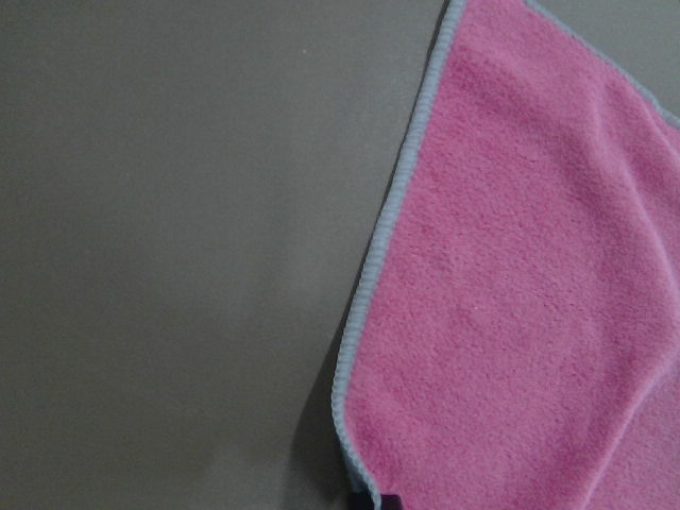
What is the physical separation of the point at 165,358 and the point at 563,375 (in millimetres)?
159

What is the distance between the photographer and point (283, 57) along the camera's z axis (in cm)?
17.2

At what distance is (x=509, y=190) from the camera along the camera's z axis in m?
0.20

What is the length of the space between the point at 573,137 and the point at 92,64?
0.19m

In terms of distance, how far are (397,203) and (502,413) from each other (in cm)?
9.3

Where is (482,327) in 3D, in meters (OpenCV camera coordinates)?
(0.056, 0.028, 0.194)

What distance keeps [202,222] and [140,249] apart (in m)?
0.02

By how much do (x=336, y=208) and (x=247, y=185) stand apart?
3.3 cm

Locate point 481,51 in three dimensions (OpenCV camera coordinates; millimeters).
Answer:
(57, -83, 200)

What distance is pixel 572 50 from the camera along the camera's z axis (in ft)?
0.73

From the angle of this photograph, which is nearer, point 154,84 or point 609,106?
point 154,84

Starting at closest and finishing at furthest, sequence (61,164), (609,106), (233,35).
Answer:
1. (61,164)
2. (233,35)
3. (609,106)

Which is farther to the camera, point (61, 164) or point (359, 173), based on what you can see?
point (359, 173)

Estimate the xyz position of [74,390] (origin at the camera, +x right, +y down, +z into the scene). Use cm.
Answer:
(-7.6, 3.8, 14.1)

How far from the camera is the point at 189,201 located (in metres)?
0.16

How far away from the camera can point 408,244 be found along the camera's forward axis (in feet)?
0.61

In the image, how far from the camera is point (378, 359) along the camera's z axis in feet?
0.58

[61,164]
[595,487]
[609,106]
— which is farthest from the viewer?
[609,106]

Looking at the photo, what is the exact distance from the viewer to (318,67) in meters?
0.18

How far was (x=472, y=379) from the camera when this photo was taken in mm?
191

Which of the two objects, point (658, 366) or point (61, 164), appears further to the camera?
point (658, 366)

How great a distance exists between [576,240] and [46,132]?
20.3 centimetres

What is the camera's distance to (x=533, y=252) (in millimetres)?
206
